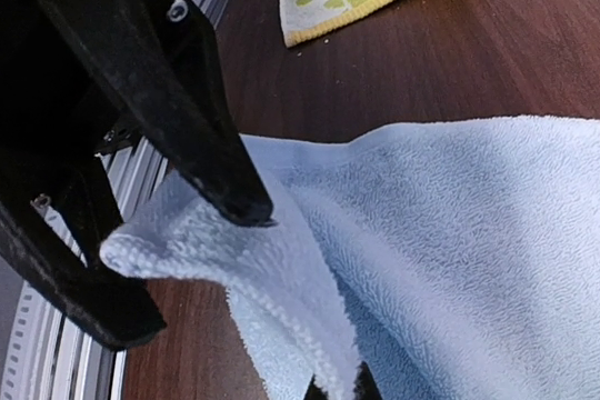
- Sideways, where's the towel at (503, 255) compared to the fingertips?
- My estimate is 6.5 cm to the right.
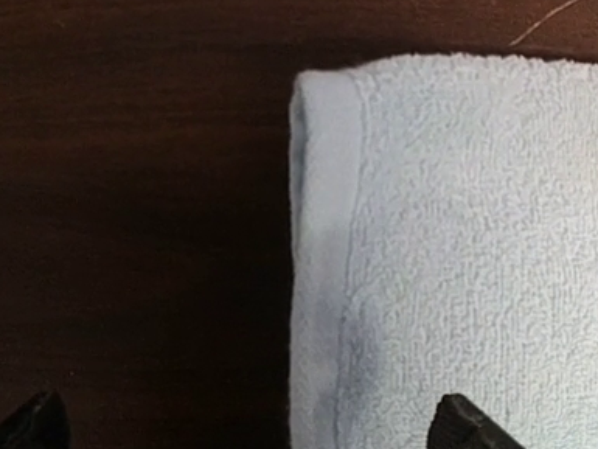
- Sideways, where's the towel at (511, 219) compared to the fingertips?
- My estimate is 6.7 cm to the right.
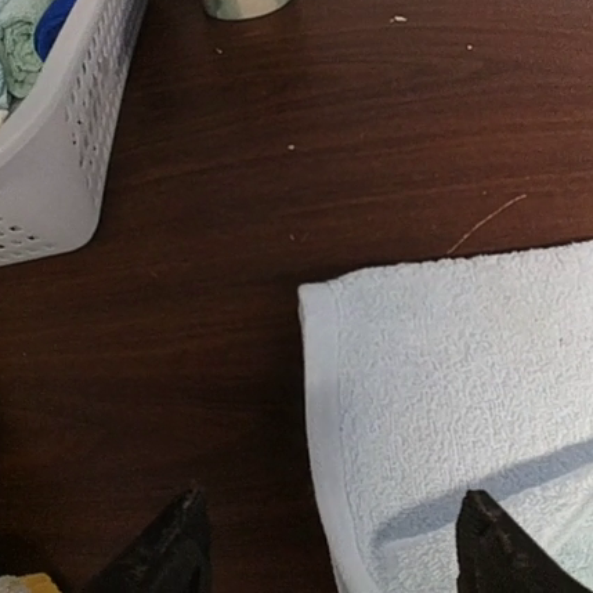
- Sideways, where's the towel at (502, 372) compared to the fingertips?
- My estimate is 6.6 cm to the right.
